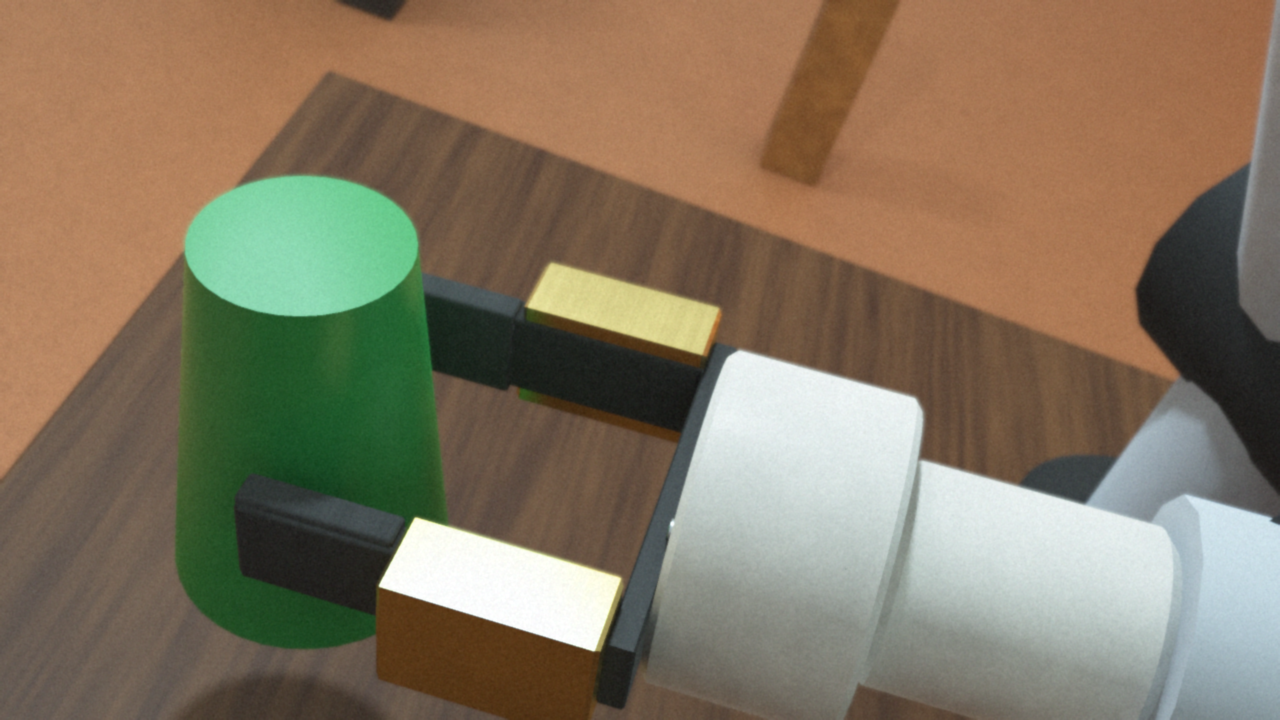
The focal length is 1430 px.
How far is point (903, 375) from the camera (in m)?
0.596
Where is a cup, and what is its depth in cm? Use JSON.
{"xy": [299, 386], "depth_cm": 28.3}
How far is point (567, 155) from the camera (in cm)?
182.4
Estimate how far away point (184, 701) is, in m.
0.381
